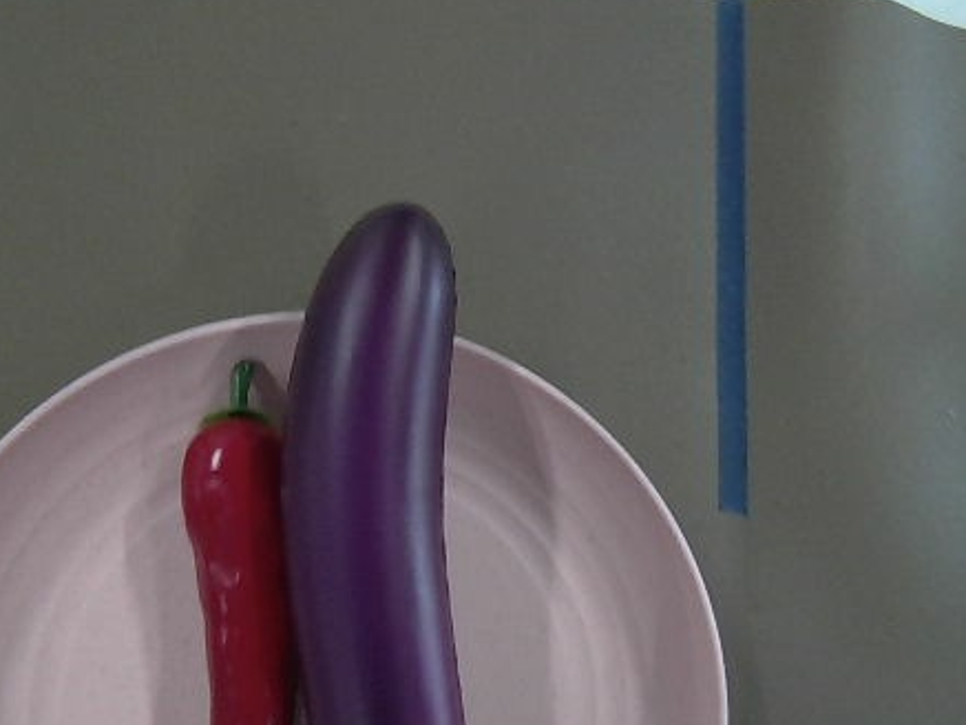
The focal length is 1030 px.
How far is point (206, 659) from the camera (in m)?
0.29
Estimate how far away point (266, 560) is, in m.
0.28
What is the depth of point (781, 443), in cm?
34.4
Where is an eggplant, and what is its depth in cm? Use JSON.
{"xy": [370, 379], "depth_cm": 26.3}
